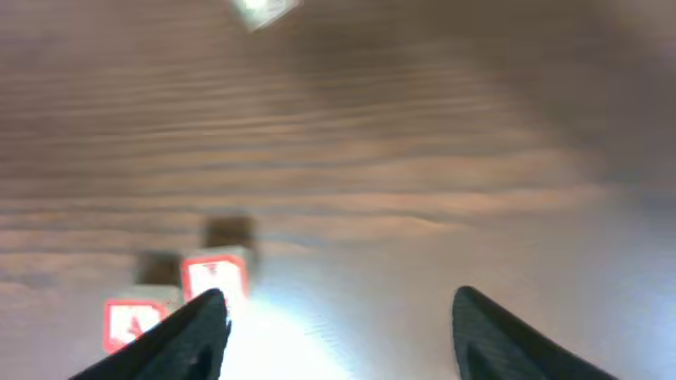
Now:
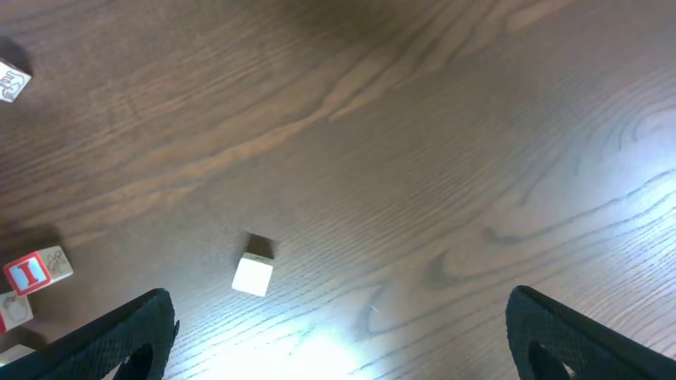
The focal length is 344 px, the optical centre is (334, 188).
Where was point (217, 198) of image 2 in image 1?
[467, 253]
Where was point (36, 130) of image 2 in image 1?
[271, 79]
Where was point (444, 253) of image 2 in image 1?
out of view
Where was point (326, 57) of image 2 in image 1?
[671, 111]
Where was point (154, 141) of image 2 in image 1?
[415, 148]
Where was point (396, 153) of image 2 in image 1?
out of view
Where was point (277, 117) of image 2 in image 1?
[580, 170]
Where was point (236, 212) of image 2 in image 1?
[485, 280]
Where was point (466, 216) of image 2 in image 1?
out of view
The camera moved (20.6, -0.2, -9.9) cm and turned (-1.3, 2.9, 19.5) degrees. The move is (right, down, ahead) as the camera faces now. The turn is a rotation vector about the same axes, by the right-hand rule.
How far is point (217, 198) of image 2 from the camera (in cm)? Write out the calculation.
Match in image 1: (467, 253)
Lens distortion: small
Without the rotation = (467, 253) rotated by (1.3, -2.9, -19.5) degrees = (460, 200)
Disparity in x = 460 − 217 = 243 px
Pixels from centre = 460 − 334 = 126 px
Depth = (focal length × move right − pixels from centre × move ahead) / disparity = (344 × 20.6 − 126 × (-9.9)) / 243 = (7086.4 − (-1247.4)) / 243 = 8333.8 / 243 = 34.3 cm
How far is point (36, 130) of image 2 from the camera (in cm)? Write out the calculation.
Match in image 1: (271, 79)
Lens distortion: small
Without the rotation = (271, 79) rotated by (1.3, -2.9, -19.5) degrees = (218, 100)
Disparity in x = 218 − 36 = 182 px
Pixels from centre = 218 − 334 = -116 px
Depth = (focal length × move right − pixels from centre × move ahead) / disparity = (344 × 20.6 − (-116) × (-9.9)) / 182 = (7086.4 − 1148.4) / 182 = 5938 / 182 = 32.6 cm
